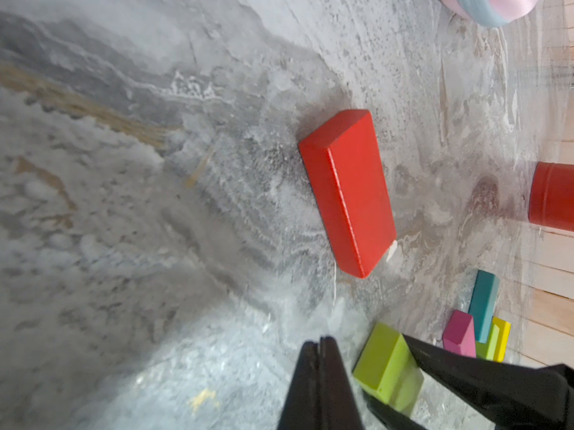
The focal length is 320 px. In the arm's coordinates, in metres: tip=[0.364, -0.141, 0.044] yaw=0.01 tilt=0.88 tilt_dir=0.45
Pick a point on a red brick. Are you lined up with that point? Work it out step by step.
Red brick: pixel (346, 192)
Where the gripper would land, going straight down: (262, 315)
Gap right in the picture ~ 0.026 m
Gap up in the picture ~ 0.041 m
Picture right, in the arm's axes = (cos(yaw), sin(yaw)) = (cos(0.01), sin(0.01)) = (1.000, 0.010)
Picture up, in the arm's axes = (-sin(yaw), cos(yaw)) = (-0.010, 1.000)
Move = gap right * picture right + gap up * picture up = 0.026 * (1.000, 0.010) + 0.041 * (-0.010, 1.000) = (0.026, 0.041) m
Target = tip + move = (0.364, -0.141) + (0.026, 0.041) = (0.390, -0.100) m
Distance to move = sqrt(0.026**2 + 0.041**2) = 0.049 m
Lined up (within 0.02 m)? 0.049 >= 0.02, so no
